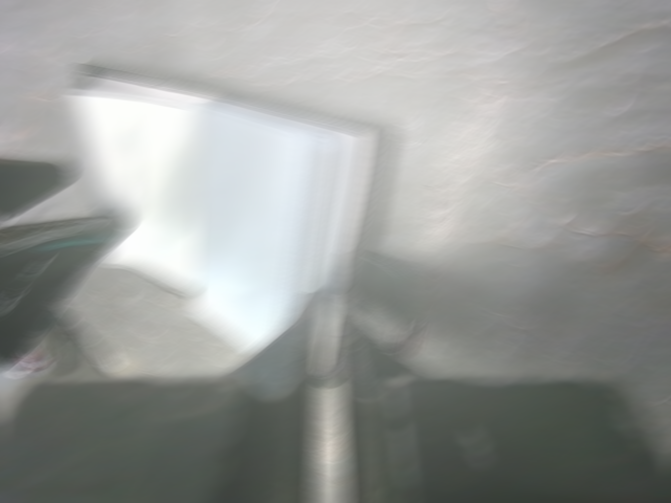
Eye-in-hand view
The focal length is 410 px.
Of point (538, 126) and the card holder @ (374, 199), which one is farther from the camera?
the card holder @ (374, 199)
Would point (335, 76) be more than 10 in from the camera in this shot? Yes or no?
no
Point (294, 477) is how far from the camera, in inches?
2.5 in
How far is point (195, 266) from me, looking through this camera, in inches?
7.4 in
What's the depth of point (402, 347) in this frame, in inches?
5.6 in
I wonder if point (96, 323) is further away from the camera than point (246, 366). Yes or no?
yes
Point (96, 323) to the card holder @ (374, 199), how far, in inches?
10.8 in
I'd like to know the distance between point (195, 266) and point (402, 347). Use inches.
4.0 in
